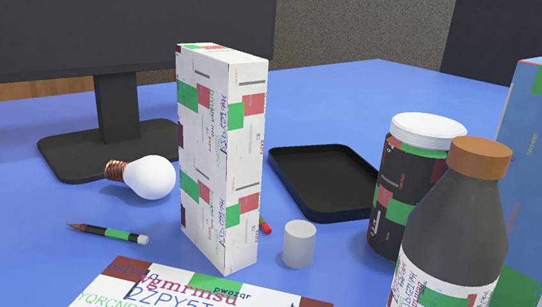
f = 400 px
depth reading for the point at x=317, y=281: 370 mm
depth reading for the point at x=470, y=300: 221 mm
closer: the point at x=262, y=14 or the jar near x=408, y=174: the jar near x=408, y=174
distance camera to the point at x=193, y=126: 355 mm
